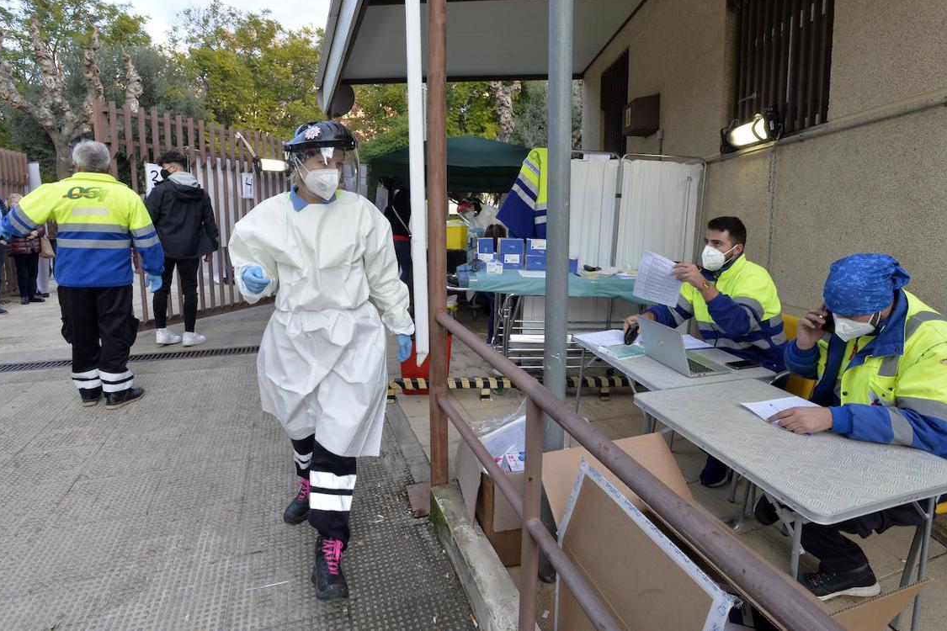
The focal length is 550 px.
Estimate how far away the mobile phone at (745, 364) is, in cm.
285.4
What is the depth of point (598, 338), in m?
3.289
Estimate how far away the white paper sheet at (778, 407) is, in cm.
211.3
